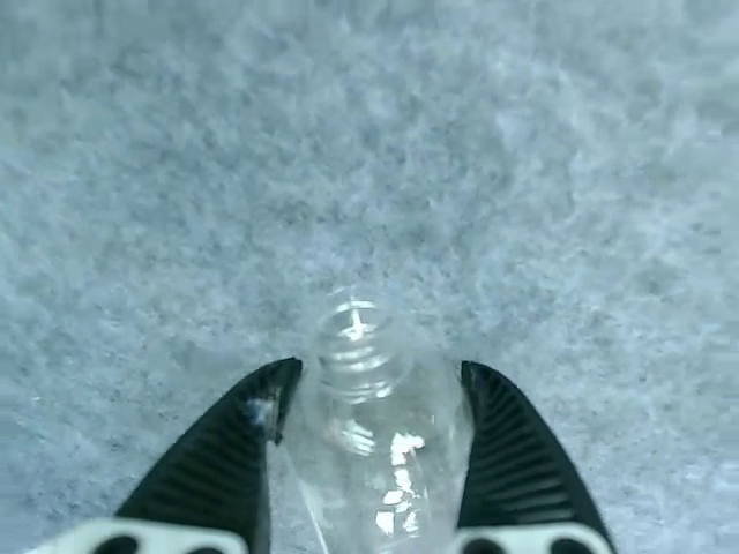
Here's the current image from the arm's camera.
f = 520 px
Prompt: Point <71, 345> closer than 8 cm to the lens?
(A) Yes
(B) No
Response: (B) No

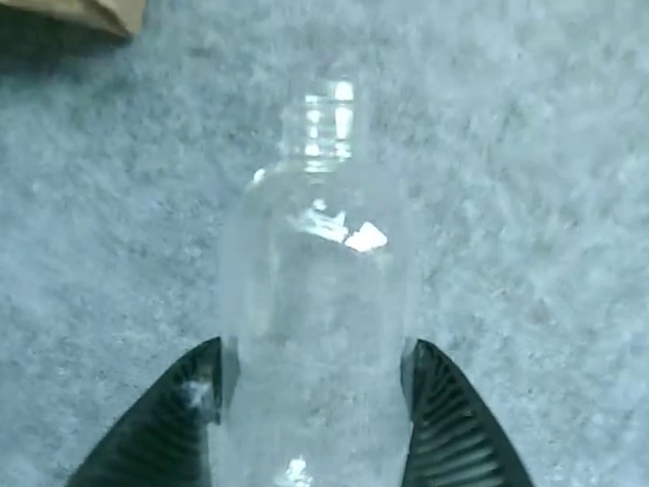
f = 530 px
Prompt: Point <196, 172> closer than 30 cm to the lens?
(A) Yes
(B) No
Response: (A) Yes

